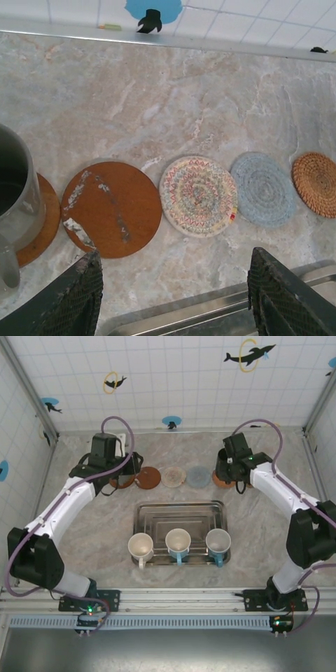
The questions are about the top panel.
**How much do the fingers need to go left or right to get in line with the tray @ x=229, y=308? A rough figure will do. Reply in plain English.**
The horizontal offset in the image from the tool tip to the tray @ x=229, y=308 is 6 centimeters to the right.

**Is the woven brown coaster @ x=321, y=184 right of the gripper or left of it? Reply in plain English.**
The woven brown coaster @ x=321, y=184 is positioned to the gripper's right.

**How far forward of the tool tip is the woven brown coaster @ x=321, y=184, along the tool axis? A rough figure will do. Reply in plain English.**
The fingertips would draw level with the woven brown coaster @ x=321, y=184 after a forward move of 29 centimeters.

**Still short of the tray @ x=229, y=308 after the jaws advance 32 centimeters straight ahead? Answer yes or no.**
No.

